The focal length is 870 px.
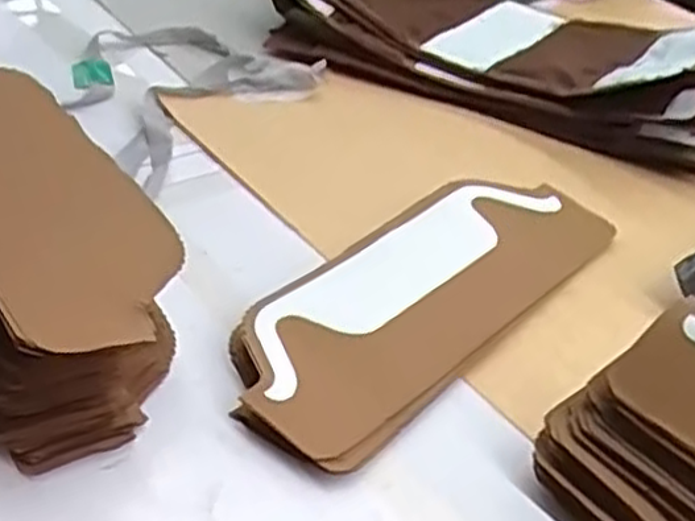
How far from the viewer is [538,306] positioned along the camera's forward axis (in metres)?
0.719

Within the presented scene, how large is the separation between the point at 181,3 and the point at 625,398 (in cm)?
83.7

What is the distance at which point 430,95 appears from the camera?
3.341 feet

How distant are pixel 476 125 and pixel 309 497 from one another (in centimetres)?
54.1

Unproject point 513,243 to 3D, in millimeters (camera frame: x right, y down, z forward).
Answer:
(140, -14, 771)

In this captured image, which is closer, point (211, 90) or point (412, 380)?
point (412, 380)

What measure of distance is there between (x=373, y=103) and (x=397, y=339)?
1.343 ft

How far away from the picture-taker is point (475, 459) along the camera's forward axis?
566 millimetres

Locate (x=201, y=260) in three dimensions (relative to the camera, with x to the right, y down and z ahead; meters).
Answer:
(-0.122, 0.000, 0.717)

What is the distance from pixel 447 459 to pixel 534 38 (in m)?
0.691

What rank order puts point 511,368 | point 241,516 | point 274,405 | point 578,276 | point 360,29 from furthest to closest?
point 360,29, point 578,276, point 511,368, point 274,405, point 241,516

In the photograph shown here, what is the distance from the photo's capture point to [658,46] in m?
1.030

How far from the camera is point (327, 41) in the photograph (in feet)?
3.457

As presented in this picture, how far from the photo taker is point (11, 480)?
0.503 metres

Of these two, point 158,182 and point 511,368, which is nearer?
point 511,368

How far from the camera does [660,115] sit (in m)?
0.924

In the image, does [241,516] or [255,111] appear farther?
[255,111]

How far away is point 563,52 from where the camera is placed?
1062 mm

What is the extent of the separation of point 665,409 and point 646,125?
0.471 metres

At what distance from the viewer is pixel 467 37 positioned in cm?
109.6

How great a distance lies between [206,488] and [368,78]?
24.58 inches

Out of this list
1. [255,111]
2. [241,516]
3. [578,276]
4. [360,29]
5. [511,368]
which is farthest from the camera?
[360,29]

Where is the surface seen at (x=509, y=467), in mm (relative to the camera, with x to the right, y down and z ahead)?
(103, 133, 564)
